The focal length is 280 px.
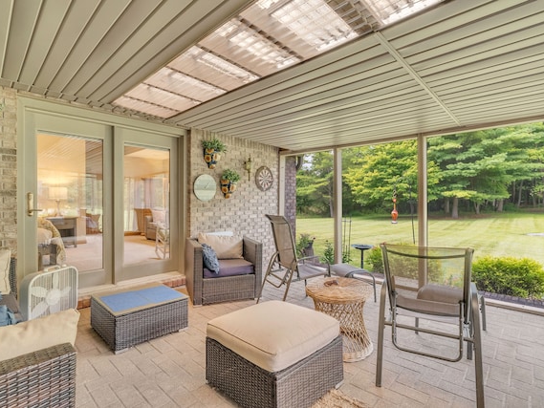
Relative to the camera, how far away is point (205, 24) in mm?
1853

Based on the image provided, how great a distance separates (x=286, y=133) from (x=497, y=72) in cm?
279

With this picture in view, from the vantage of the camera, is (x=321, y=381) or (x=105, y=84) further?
(x=105, y=84)

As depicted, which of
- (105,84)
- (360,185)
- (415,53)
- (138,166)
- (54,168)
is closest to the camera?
(415,53)

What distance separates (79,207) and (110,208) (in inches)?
14.2

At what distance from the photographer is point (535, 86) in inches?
109

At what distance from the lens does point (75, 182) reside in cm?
365

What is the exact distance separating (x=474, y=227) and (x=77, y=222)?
6.10 metres

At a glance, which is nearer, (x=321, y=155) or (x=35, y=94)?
(x=35, y=94)

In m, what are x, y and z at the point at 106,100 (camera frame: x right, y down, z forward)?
(-1.98, -1.23, 3.31)

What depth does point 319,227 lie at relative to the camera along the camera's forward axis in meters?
6.63

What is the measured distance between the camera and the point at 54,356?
43.5 inches

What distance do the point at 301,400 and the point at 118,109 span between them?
152 inches

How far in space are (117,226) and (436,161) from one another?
522cm

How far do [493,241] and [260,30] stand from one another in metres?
4.75

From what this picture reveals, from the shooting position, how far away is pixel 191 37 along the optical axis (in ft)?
6.60

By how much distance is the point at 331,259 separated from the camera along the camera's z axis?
605cm

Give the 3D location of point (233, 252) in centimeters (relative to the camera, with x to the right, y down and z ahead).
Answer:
(-57, 72, 416)

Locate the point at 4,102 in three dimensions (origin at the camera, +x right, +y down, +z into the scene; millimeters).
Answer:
(-2817, -1065, 2878)

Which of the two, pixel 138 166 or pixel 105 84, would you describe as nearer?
pixel 105 84

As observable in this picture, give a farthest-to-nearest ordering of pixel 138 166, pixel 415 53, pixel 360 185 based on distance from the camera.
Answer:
pixel 360 185
pixel 138 166
pixel 415 53

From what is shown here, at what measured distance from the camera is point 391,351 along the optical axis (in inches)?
104

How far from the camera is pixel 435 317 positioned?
7.56 feet
